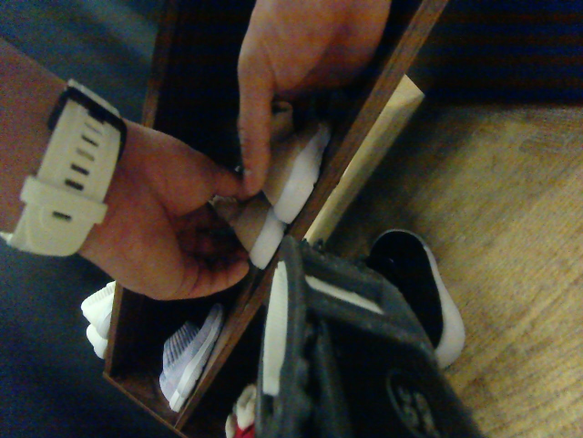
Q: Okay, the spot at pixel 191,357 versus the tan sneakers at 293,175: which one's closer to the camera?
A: The tan sneakers at 293,175
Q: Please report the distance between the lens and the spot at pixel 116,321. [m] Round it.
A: Roughly 0.30 m
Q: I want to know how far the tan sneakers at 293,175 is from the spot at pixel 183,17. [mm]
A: Roughly 131 mm
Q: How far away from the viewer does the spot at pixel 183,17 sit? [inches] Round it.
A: Roughly 7 in
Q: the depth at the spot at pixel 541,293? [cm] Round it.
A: Roughly 14 cm
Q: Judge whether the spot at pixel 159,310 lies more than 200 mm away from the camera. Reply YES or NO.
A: YES
